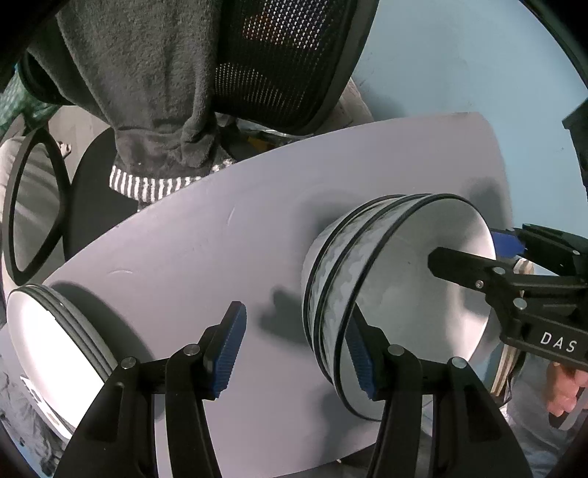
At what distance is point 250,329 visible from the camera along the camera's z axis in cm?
15.5

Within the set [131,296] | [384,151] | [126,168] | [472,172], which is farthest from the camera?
[126,168]

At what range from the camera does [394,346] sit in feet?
0.242

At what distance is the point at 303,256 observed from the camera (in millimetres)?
155

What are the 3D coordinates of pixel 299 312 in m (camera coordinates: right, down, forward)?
(0.004, 0.047, 0.160)

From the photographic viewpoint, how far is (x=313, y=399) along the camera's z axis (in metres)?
0.175

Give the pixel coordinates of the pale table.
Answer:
[221, 239]

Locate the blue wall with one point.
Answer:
(459,55)

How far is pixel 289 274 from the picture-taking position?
0.155 metres

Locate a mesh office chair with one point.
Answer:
(287,55)

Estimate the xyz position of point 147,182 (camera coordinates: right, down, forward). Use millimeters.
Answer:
(-224, -99, 286)

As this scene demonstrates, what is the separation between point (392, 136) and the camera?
15.4cm

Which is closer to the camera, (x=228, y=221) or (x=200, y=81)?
(x=228, y=221)

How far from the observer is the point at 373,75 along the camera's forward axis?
1.093 ft

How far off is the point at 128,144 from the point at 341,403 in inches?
17.84

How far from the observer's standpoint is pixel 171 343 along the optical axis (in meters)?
0.144

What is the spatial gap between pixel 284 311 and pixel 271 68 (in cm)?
20.2

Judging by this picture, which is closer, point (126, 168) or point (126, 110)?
point (126, 110)

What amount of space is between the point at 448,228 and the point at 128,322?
230mm

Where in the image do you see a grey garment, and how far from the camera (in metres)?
(147,92), 0.174 metres

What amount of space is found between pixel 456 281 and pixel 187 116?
0.317 m
